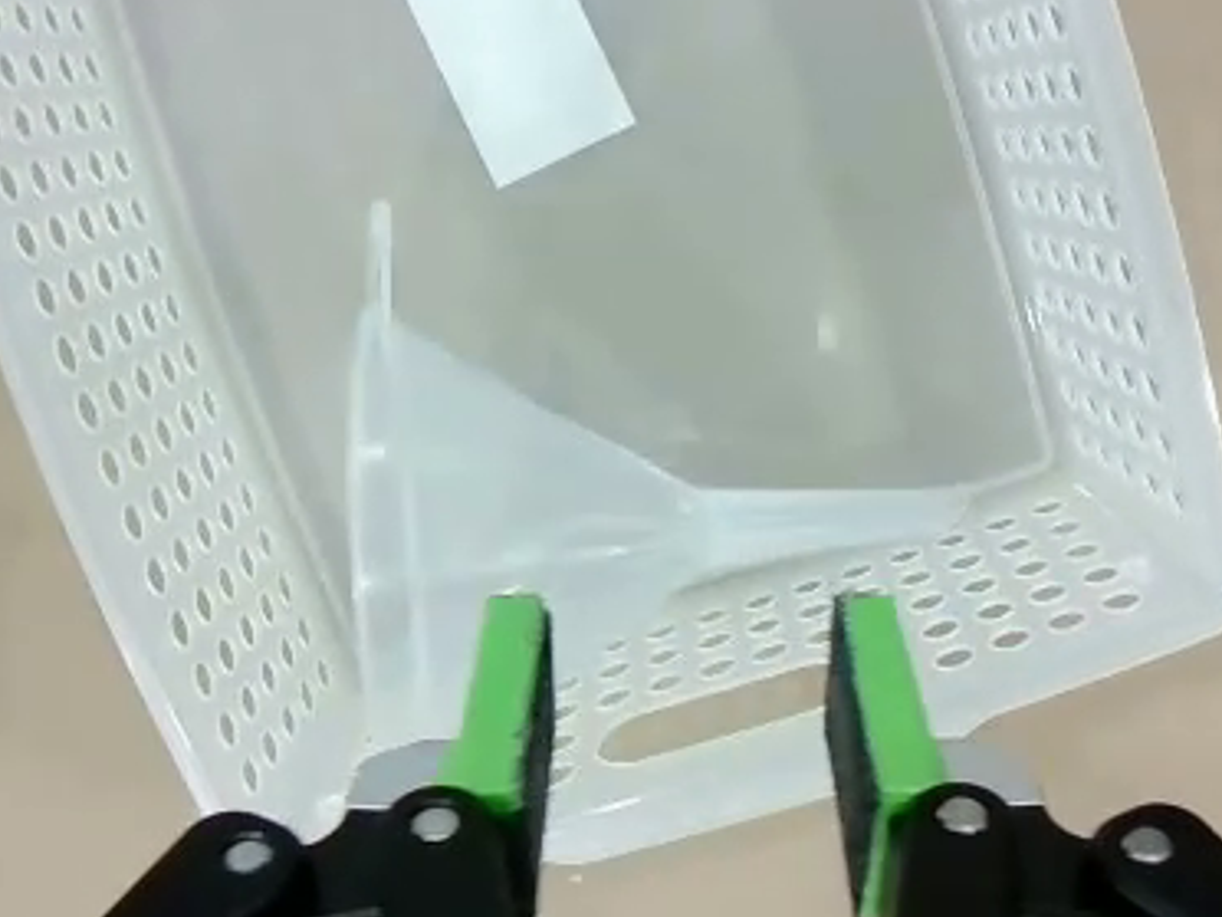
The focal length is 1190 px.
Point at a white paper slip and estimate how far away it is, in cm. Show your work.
Position in the image: (520, 57)
Edges: (451, 91), (590, 24)
Apparent size = √((590 − 451)² + (91 − 24)²) = 154 px
Real size ≈ 3.5 cm
Depth = focal length × real size / apparent size = 1190 × 3.5 / 154 = 27.0 cm
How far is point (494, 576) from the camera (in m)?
0.289
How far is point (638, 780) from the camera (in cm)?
22.4
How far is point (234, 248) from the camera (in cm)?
27.4
